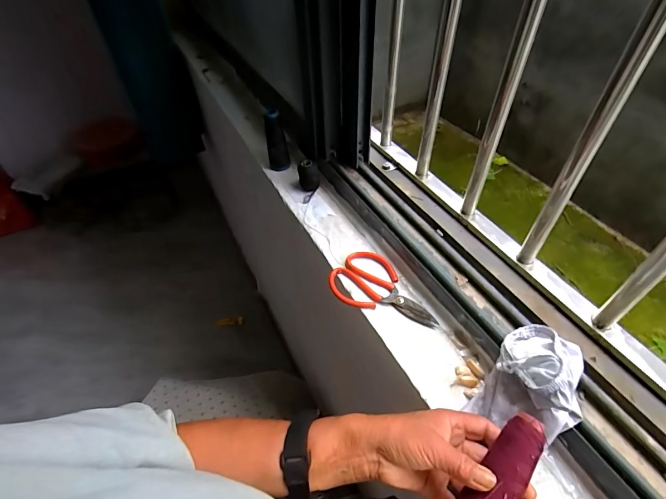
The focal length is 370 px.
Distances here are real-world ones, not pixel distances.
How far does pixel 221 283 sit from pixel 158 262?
363 mm

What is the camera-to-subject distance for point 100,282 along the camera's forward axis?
1.578 m

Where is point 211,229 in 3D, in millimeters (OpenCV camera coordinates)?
(-580, -97, 1758)

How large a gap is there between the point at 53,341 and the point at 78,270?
42.3 cm

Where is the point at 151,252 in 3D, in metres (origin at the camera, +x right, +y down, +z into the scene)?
(-0.853, 0.014, 1.733)

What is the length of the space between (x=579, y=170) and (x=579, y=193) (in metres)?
1.889

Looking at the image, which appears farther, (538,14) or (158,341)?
(158,341)

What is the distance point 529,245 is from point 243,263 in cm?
135.0

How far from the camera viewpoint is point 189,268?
5.730ft

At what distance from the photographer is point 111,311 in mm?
1487

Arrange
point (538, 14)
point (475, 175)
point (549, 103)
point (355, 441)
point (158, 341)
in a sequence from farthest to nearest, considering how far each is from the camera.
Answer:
point (549, 103)
point (158, 341)
point (475, 175)
point (538, 14)
point (355, 441)

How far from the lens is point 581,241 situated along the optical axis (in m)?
1.746

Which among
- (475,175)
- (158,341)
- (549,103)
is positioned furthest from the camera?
(549,103)

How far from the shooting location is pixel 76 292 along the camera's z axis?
153.4 centimetres

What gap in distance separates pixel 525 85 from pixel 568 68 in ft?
0.630

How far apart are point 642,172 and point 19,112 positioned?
8.892 ft

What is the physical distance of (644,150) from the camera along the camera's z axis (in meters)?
1.602

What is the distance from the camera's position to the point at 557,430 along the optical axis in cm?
33.9

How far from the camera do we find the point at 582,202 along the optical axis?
1961mm

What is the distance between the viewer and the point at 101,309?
148.7 centimetres

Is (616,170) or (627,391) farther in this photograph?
(616,170)

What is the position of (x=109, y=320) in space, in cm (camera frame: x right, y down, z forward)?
(-88.0, 27.9, 145.3)
